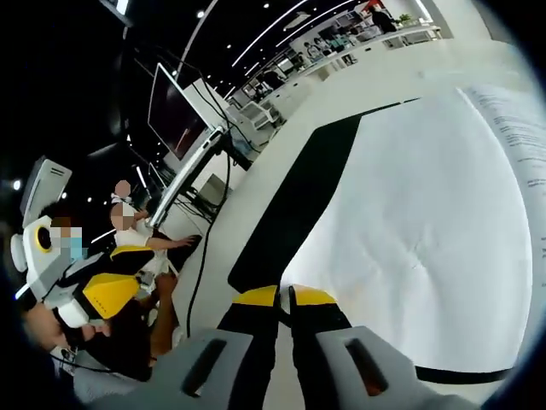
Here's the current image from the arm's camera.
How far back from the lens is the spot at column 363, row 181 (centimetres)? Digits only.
16.2

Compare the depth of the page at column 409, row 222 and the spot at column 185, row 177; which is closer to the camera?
page at column 409, row 222

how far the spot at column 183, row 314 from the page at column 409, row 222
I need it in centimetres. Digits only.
33.2

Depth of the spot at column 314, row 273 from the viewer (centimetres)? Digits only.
13.2

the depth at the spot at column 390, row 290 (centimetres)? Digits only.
8.6

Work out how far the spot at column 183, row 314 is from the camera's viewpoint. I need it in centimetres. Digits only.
23.4

